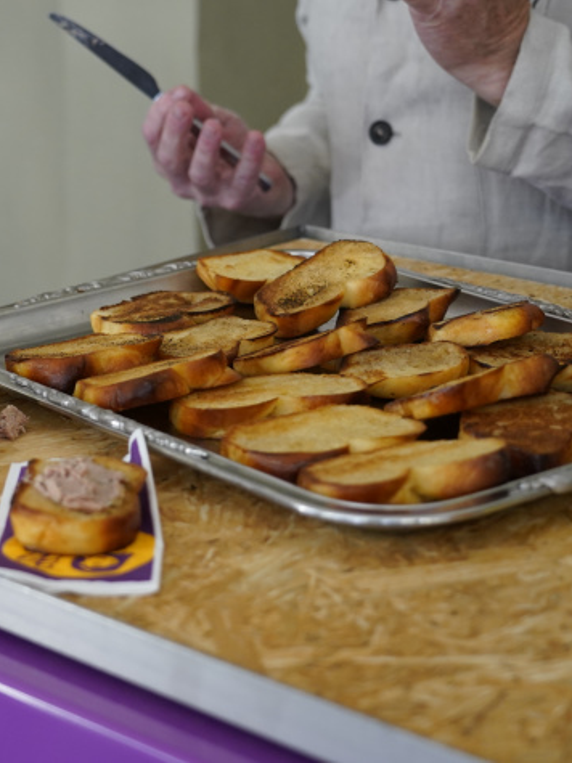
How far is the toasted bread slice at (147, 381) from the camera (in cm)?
98.5
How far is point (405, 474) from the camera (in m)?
0.81
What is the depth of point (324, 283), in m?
1.25
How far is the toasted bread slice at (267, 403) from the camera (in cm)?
97.7
